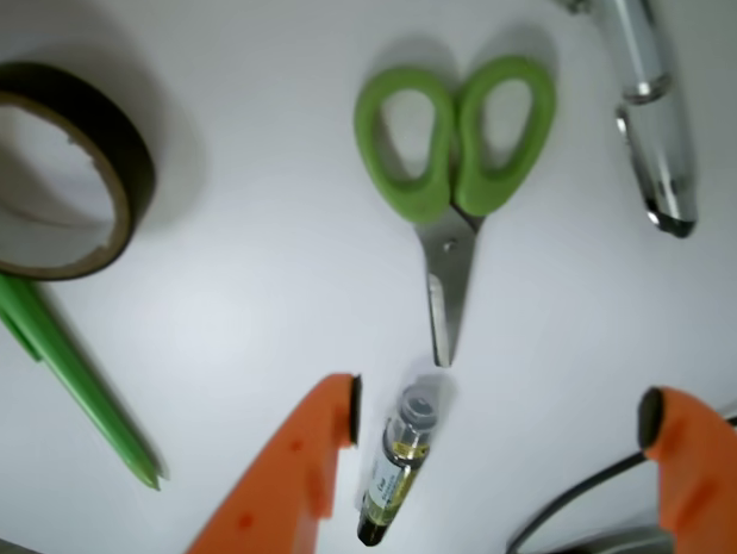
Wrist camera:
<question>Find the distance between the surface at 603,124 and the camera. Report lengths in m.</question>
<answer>0.118 meters</answer>
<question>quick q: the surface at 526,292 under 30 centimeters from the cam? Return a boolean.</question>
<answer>true</answer>
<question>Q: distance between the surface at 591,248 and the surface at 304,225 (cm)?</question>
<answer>10.2 centimeters</answer>
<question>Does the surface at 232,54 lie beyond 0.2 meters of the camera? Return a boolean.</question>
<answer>false</answer>
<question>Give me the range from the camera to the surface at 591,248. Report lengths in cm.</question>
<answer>14.4 centimeters</answer>
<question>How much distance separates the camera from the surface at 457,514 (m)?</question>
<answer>0.268 meters</answer>
